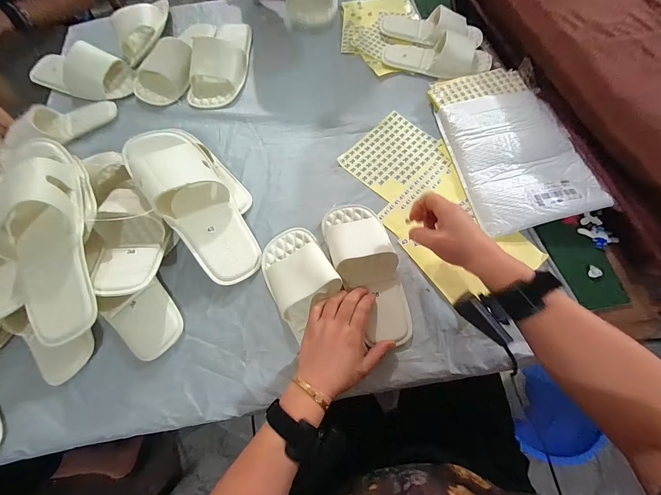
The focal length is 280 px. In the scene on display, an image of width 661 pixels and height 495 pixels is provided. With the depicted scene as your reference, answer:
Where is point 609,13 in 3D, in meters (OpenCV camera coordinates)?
(0.498, -0.419, 0.505)

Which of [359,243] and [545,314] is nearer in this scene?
[545,314]

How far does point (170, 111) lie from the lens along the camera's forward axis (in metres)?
0.59

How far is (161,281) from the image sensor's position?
0.45 m

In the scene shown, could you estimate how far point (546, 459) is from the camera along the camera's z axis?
1.919 feet

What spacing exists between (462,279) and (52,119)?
2.729ft

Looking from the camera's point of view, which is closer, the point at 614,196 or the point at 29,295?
the point at 29,295

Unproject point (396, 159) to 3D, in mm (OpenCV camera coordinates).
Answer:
(123, -165, 529)

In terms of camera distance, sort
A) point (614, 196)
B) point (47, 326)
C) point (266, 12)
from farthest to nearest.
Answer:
1. point (266, 12)
2. point (614, 196)
3. point (47, 326)

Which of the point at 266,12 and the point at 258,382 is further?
the point at 266,12

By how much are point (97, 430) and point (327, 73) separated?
29.36 inches

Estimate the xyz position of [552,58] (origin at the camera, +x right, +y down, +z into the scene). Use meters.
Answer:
(0.388, -0.332, 0.495)

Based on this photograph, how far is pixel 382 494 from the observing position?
11.88 inches

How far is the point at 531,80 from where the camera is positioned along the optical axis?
0.55m

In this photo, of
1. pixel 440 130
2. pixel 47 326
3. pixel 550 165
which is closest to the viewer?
pixel 47 326

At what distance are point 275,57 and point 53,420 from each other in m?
0.76

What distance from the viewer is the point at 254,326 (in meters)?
0.42

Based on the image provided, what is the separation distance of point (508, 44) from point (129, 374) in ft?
2.98

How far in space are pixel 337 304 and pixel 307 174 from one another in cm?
26.1

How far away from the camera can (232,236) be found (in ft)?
1.51

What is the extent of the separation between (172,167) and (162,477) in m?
1.05

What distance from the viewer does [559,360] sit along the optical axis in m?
0.28

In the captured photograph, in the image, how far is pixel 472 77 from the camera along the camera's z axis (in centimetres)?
56.3
